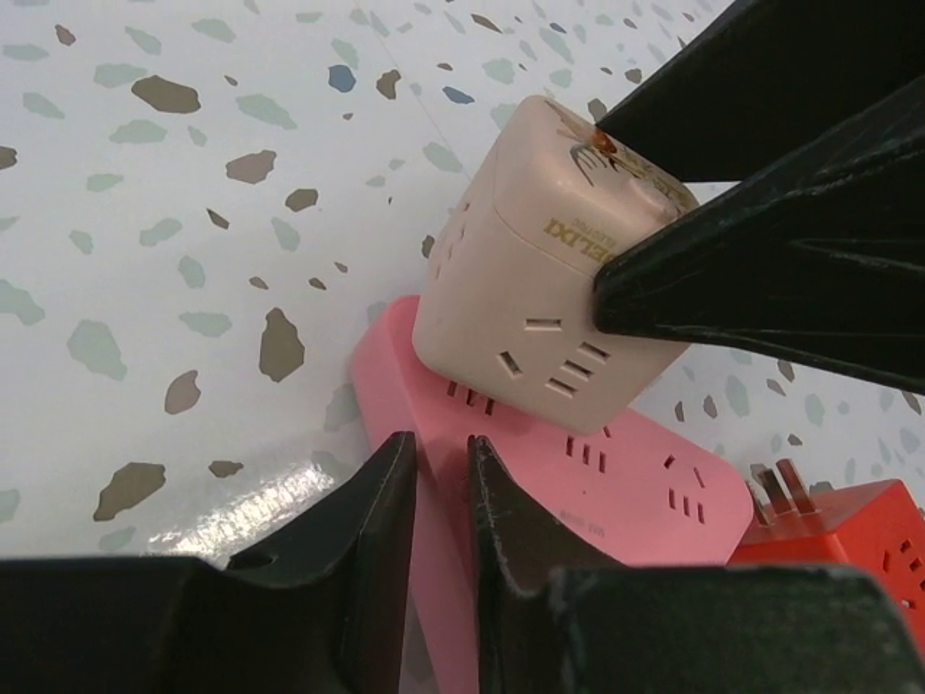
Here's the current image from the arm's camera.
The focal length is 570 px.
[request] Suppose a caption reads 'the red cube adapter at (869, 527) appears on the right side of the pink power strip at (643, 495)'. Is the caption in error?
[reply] no
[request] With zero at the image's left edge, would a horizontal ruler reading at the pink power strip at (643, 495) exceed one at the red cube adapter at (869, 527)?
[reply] no
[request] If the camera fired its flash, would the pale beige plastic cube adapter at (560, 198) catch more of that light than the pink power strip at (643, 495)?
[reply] yes
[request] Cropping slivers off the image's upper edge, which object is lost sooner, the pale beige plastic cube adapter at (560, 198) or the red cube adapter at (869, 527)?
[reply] the pale beige plastic cube adapter
